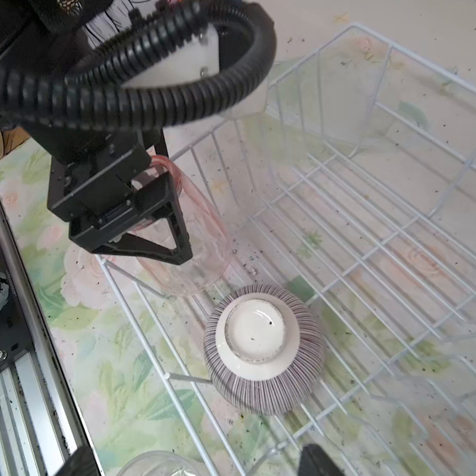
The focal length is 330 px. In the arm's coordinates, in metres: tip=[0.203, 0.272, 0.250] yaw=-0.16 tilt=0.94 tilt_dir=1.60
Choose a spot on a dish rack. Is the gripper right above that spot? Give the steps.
Dish rack: at (471, 248)
Going straight down, the gripper lands at: (261, 451)
Gap right in the image ≈ 0.221 m
Gap up in the image ≈ 0.167 m
Image right, in the arm's axes = (cos(yaw), sin(yaw)) = (cos(-0.16), sin(-0.16)) = (0.987, -0.159)
Image up, in the arm's axes = (-sin(yaw), cos(yaw)) = (0.159, 0.987)
Move = gap right × image right + gap up × image up = 0.221 × (0.987, -0.159) + 0.167 × (0.159, 0.987) = (0.245, 0.130) m
Target = tip + move = (0.203, 0.272) + (0.245, 0.130) = (0.448, 0.402) m
Distance to move = √(0.245² + 0.130²) = 0.277 m
Lined up (within 0.02 m)? 0.277 ≥ 0.02, so no
